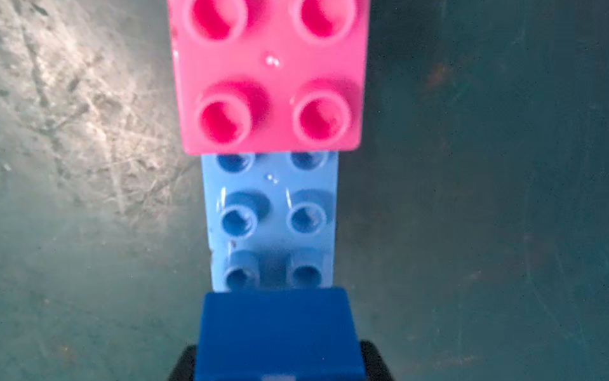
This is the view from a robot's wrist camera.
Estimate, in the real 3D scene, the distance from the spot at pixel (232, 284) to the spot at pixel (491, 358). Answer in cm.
11 cm
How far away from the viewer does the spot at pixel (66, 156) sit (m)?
0.11 m
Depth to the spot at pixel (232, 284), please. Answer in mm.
97 mm
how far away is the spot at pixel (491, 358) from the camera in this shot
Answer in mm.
168 mm
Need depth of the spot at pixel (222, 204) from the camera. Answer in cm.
9 cm
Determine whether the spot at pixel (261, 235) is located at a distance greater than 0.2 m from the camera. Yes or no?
no
